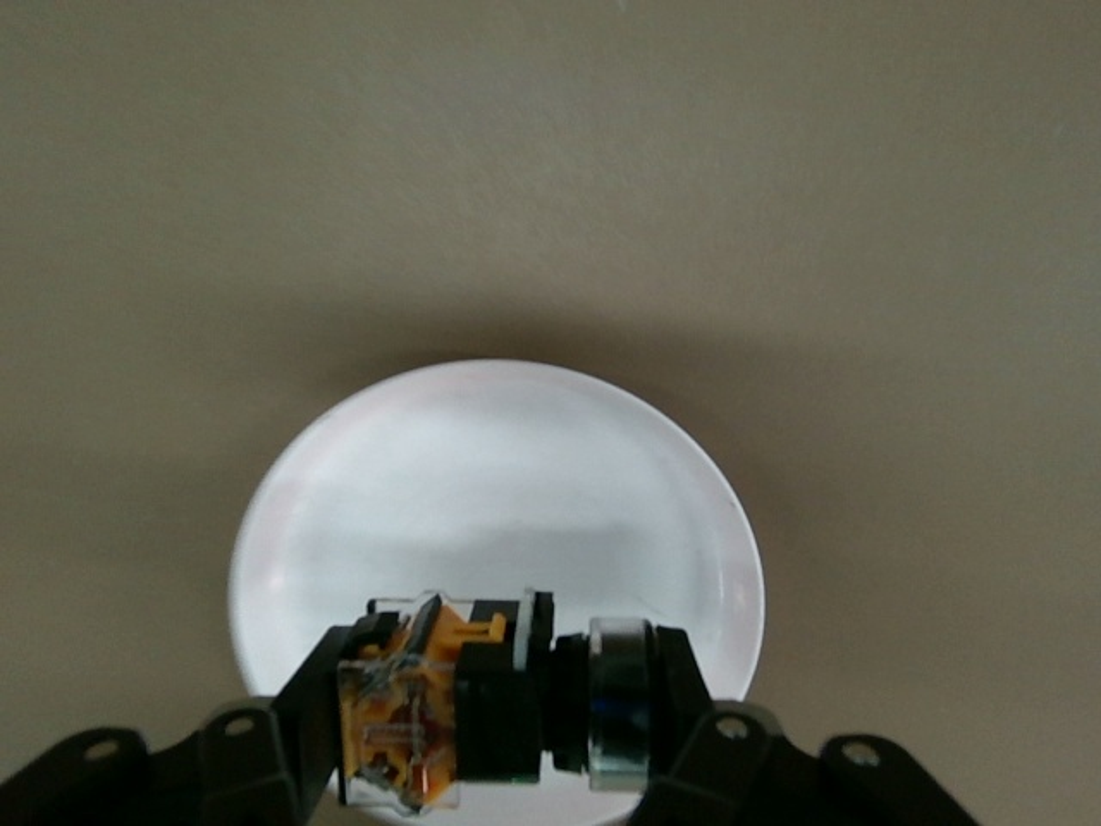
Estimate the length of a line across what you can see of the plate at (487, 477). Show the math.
Physical size: about 17.0 cm
Edges: (243, 526), (751, 530)
Size in the image = sqrt((751 - 243)^2 + (530 - 526)^2) = 508 px
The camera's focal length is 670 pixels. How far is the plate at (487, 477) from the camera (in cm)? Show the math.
Depth = focal length * physical size / size in the image = 670 * 17.0 / 508 = 22.4 cm
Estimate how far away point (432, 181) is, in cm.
21.7
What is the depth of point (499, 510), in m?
0.241
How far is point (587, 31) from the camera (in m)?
0.208
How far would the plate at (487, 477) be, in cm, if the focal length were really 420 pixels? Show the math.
Depth = focal length * physical size / size in the image = 420 * 17.0 / 508 = 14.1 cm
